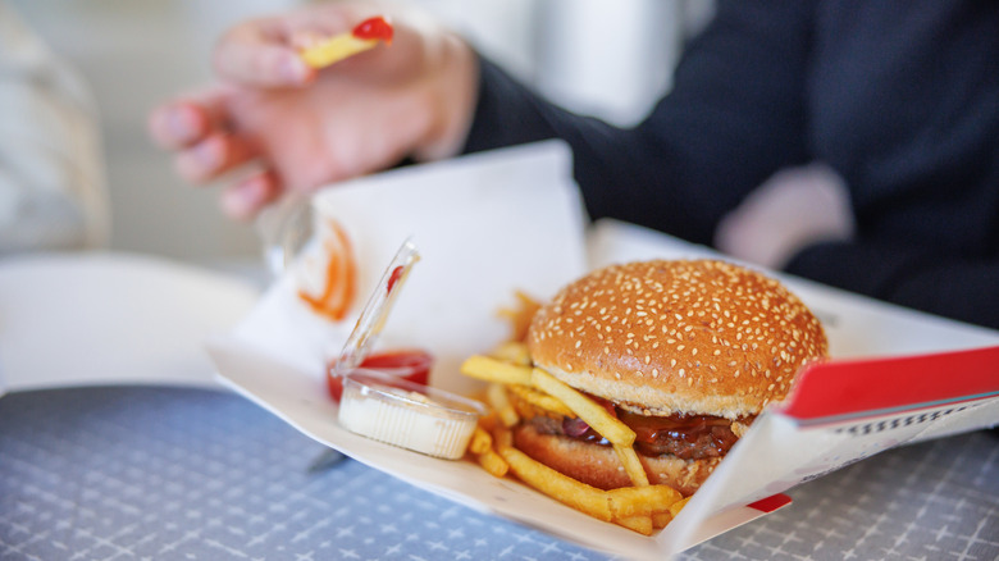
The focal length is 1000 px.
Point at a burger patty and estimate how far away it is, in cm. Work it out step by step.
Pixel: (656, 433)
Endpoints: (528, 420), (738, 438)
Size in pixels = √((738 − 528)² + (438 − 420)²) = 211 px
Physical size ≈ 7.4 cm
Depth = focal length × physical size / size in pixels = 1000 × 7.4 / 211 = 35.1 cm
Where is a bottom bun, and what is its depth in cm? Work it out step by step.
Pixel: (609, 463)
Endpoints: (514, 445), (706, 478)
Size in pixels = √((706 − 514)² + (478 − 445)²) = 195 px
Physical size ≈ 7.0 cm
Depth = focal length × physical size / size in pixels = 1000 × 7.0 / 195 = 35.9 cm
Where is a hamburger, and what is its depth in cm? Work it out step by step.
Pixel: (665, 365)
Endpoints: (514, 427), (808, 311)
Size in pixels = √((808 − 514)² + (427 − 311)²) = 316 px
Physical size ≈ 11.2 cm
Depth = focal length × physical size / size in pixels = 1000 × 11.2 / 316 = 35.4 cm
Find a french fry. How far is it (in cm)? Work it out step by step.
Pixel: (557, 484)
Endpoints: (497, 451), (610, 514)
Size in pixels = √((610 − 497)² + (514 − 451)²) = 129 px
Physical size ≈ 4.5 cm
Depth = focal length × physical size / size in pixels = 1000 × 4.5 / 129 = 34.9 cm
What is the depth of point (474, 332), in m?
0.47
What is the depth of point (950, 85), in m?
0.51
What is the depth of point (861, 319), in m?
0.45
